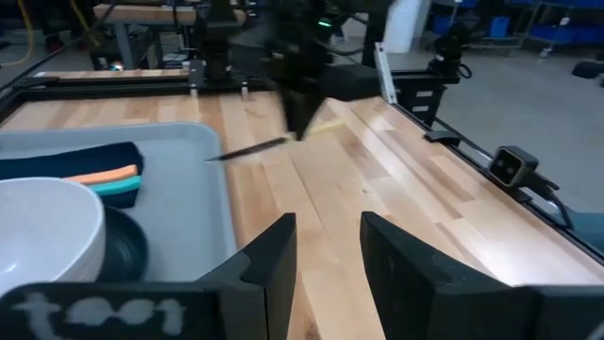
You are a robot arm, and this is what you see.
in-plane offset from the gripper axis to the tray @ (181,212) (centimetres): left: 15 and down: 11
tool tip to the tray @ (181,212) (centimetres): 29
